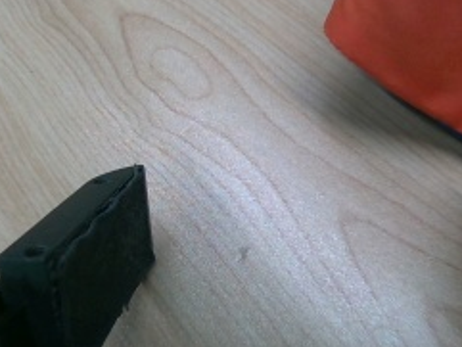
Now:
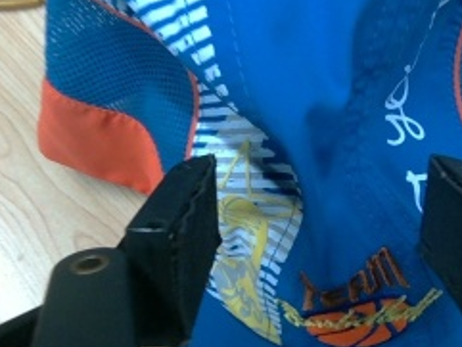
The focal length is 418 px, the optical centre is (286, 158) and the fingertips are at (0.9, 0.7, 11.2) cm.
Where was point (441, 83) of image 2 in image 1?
out of view
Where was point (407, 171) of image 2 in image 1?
out of view
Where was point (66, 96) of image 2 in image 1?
out of view
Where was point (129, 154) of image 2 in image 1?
out of view
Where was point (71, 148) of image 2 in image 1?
[403, 30]
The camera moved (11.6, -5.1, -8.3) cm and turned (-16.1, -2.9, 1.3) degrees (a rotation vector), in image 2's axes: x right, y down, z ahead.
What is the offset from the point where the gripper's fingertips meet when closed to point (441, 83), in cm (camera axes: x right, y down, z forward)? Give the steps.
Same point in image 1: out of view, so can't triangulate
Depth by eye ≈ 12.9 cm
Right of the camera = (x - centre x) * depth / focal length = (441 - 286) * 12.9 / 418 = 4.8 cm
Down from the camera = (y - centre y) * depth / focal length = (83 - 158) * 12.9 / 418 = -2.3 cm
From the fingertips = (right, down, depth) - fingertips = (4.8, -2.3, 12.9) - (0.9, 0.7, 11.2) = (3.9, -3.0, 1.7) cm
If I closed now, would that point be between the fingertips? no
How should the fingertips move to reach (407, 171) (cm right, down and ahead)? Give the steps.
Same point in image 1: out of view, so can't triangulate
Depth by eye ≈ 12.3 cm
Right of the camera = (x - centre x) * depth / focal length = (407 - 286) * 12.3 / 418 = 3.6 cm
Down from the camera = (y - centre y) * depth / focal length = (171 - 158) * 12.3 / 418 = 0.4 cm
From the fingertips = (right, down, depth) - fingertips = (3.6, 0.4, 12.3) - (0.9, 0.7, 11.2) = (2.7, -0.3, 1.1) cm
If I closed now, would that point be between the fingertips? maybe
